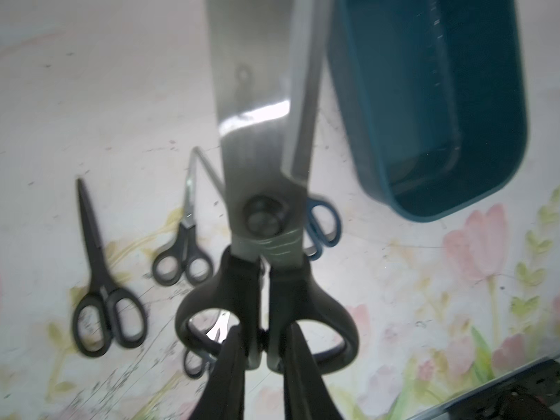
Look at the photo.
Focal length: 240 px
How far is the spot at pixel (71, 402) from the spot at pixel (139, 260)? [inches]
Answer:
6.7 inches
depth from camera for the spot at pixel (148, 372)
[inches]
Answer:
10.4 inches
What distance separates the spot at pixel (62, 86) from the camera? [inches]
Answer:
7.9 inches
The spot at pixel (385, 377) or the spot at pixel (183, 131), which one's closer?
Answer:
the spot at pixel (183, 131)
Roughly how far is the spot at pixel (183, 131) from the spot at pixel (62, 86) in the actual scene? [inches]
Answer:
4.4 inches
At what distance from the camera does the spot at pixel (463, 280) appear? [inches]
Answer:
13.8 inches
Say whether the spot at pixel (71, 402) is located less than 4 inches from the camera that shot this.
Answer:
nope
